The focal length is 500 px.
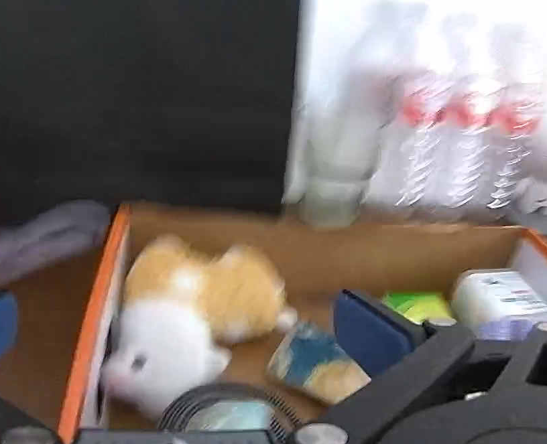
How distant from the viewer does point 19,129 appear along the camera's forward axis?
0.356 meters

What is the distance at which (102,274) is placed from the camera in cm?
26.3

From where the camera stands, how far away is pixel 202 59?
1.165 ft

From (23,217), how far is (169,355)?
0.721 ft

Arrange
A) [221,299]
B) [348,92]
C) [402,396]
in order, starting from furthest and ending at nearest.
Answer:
[348,92] > [221,299] > [402,396]

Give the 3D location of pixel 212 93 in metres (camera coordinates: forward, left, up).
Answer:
(0.369, 0.045, 0.097)

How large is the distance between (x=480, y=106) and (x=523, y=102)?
0.062 meters

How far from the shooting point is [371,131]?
48.5cm

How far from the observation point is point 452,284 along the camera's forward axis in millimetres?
390

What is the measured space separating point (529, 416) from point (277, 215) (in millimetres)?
366

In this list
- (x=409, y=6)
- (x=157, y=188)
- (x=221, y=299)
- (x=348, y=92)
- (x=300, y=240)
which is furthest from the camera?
(x=348, y=92)

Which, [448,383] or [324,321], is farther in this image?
[324,321]

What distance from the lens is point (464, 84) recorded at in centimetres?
47.3

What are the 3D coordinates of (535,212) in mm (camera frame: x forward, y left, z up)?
(560, -327, 3)

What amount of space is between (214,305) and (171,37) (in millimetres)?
195

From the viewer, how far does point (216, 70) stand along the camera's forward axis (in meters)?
0.361

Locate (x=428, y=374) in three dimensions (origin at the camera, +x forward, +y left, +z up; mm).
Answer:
(81, -28, -26)

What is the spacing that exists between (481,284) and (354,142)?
19.8 cm

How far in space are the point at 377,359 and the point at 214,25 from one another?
293 millimetres

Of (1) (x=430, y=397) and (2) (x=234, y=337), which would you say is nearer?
(1) (x=430, y=397)

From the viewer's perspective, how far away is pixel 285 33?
13.85 inches

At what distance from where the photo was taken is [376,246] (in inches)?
14.50

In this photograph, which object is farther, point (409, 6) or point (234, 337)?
point (409, 6)
